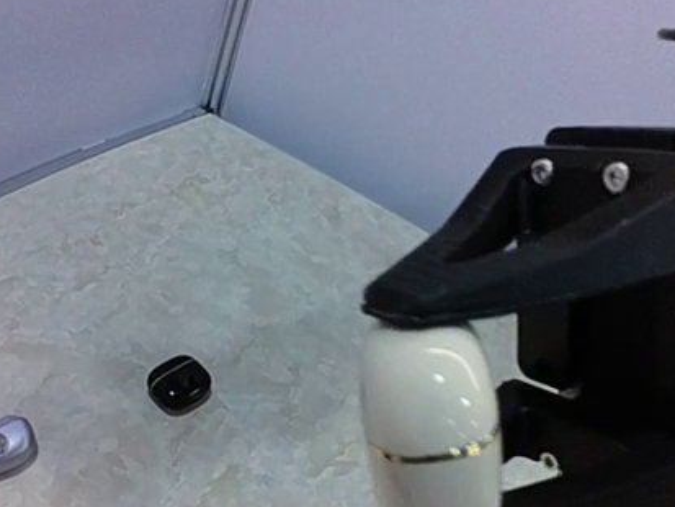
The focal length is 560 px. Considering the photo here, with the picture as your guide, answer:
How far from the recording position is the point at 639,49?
0.644 meters

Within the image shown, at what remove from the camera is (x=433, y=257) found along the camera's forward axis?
0.101 m

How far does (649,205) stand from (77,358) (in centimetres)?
47.9

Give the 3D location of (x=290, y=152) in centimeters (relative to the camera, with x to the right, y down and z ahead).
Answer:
(-8.3, -17.7, 97.1)

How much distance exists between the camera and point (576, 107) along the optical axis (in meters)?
0.719

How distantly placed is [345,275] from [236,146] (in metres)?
0.311

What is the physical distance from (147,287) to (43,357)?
0.469ft

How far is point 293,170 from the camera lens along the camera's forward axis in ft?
2.787

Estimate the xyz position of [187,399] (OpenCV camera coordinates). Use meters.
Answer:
(-0.129, 0.124, 0.452)

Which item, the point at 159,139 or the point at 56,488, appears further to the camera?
the point at 159,139

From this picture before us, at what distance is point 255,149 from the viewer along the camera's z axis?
866mm

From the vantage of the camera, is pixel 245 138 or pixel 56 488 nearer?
pixel 56 488

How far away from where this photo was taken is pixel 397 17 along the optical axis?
785mm

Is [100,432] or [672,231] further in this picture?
[100,432]

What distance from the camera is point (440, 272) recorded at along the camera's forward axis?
0.310 feet

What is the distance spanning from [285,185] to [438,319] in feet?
2.407

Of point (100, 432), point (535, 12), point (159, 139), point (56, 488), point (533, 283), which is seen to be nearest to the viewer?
point (533, 283)

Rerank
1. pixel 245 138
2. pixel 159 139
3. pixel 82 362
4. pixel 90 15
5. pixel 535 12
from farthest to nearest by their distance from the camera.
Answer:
pixel 245 138 → pixel 159 139 → pixel 535 12 → pixel 90 15 → pixel 82 362

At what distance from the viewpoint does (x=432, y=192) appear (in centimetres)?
87.7

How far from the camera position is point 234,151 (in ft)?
2.761

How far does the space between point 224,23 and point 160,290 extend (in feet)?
1.776

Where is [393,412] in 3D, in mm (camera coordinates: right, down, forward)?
(8, 24, 81)

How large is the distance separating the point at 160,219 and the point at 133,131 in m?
0.252
